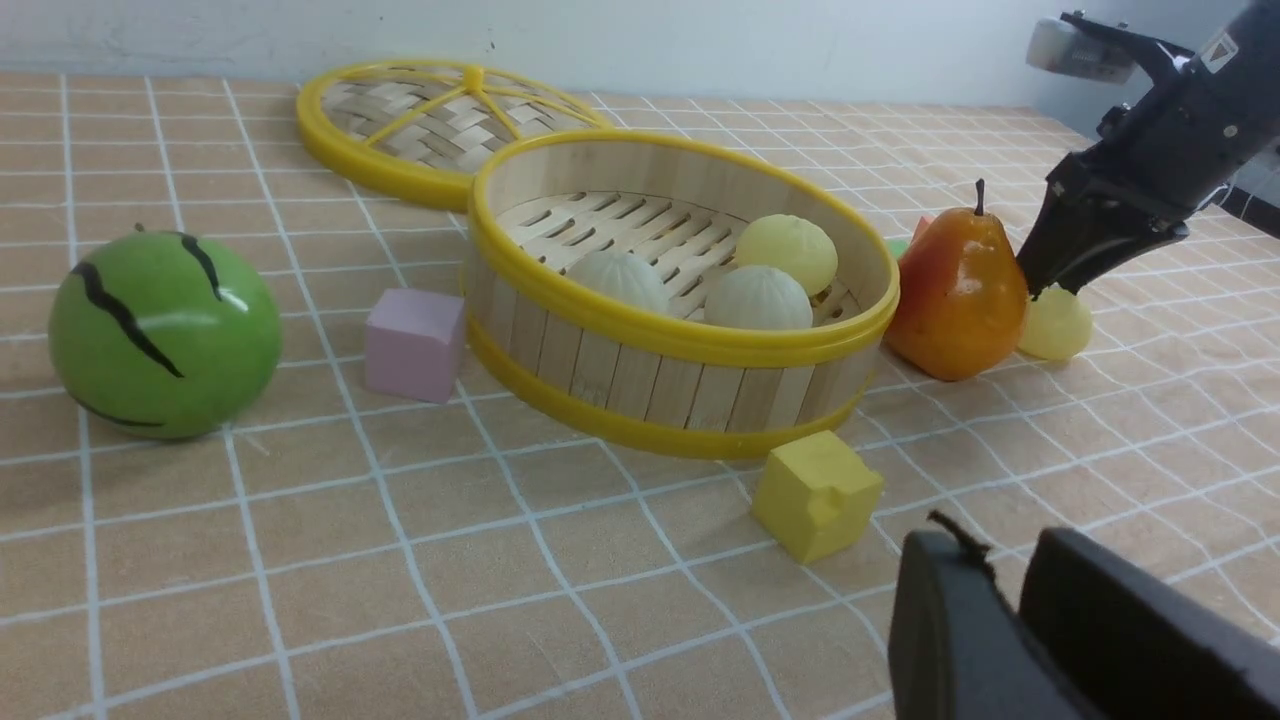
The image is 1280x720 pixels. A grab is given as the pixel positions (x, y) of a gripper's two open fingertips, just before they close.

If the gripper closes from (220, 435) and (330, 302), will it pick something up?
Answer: No

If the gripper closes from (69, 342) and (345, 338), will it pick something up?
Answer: No

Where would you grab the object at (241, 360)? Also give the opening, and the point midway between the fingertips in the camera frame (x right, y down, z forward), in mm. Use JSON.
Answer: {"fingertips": [[51, 378], [282, 294]], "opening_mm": 88, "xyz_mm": [-169, -14, 328]}

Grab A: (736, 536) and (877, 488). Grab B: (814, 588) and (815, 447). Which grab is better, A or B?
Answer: A

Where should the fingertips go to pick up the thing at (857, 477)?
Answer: [[726, 506], [895, 543]]

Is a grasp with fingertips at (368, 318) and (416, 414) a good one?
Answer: Yes

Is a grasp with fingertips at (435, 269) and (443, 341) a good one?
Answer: No

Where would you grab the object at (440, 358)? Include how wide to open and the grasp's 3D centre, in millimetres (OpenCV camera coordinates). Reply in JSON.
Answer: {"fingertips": [[343, 351], [464, 398]], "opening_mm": 59, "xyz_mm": [-104, 1, 389]}

